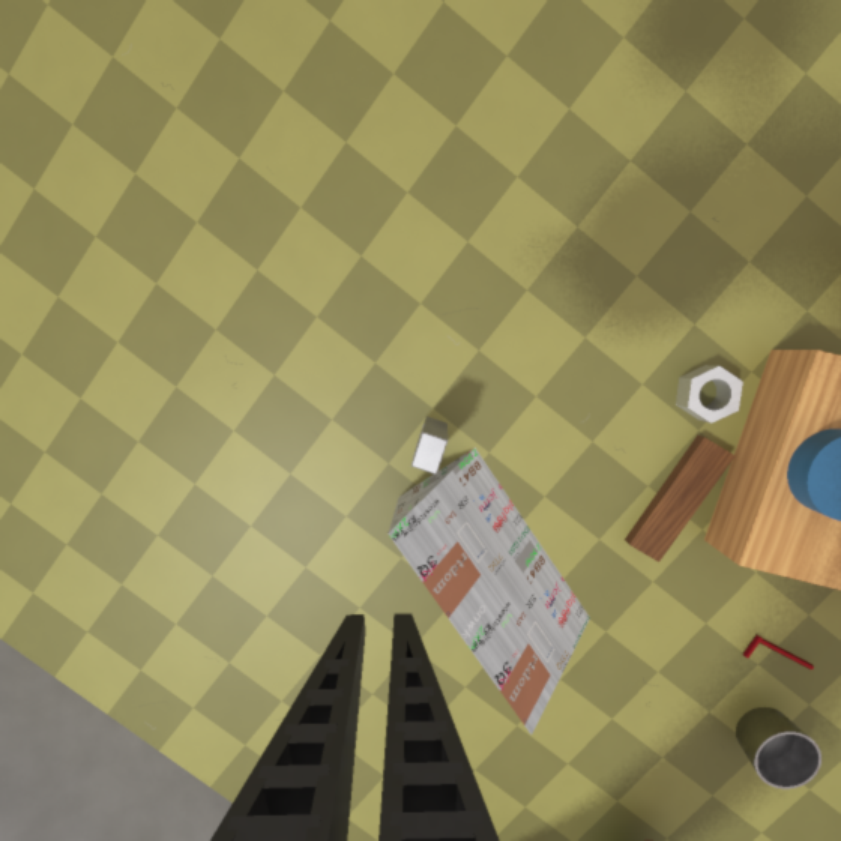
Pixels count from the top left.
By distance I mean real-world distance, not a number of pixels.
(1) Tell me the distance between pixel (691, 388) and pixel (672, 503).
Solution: approximately 8 centimeters
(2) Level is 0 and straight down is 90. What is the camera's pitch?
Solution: approximately 81°
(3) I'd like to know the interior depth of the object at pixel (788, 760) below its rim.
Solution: approximately 2 centimeters
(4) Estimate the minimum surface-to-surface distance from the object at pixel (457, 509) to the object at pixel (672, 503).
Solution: approximately 5 centimeters
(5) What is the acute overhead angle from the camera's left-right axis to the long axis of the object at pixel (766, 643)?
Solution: approximately 28°
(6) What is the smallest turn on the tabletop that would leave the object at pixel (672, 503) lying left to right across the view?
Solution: approximately 60°
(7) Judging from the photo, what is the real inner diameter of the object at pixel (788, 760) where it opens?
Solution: approximately 4 centimeters
